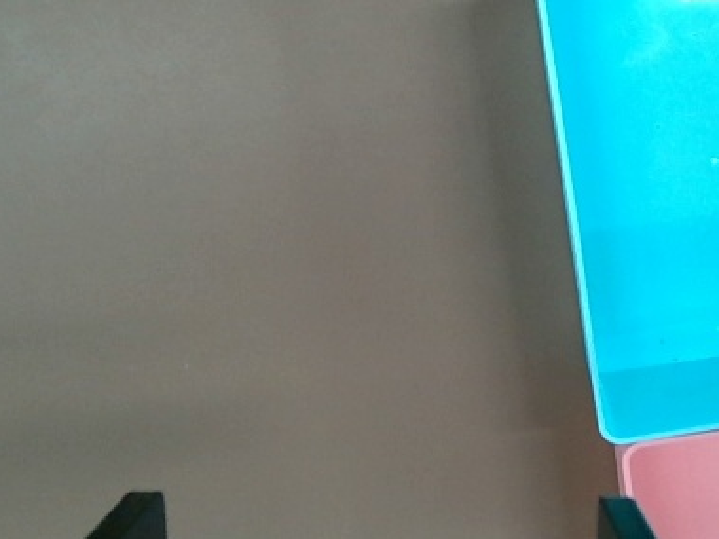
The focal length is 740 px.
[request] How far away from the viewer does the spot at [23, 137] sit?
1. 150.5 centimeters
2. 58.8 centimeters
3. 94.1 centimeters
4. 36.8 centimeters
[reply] 2. 58.8 centimeters
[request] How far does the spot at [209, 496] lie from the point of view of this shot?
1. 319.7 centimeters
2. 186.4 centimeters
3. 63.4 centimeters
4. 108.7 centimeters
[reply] 3. 63.4 centimeters
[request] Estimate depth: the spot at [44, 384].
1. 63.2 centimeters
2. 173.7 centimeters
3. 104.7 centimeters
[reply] 1. 63.2 centimeters
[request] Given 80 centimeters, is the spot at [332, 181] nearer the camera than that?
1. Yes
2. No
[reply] 1. Yes
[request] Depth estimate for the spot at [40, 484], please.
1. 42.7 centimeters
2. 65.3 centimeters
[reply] 2. 65.3 centimeters
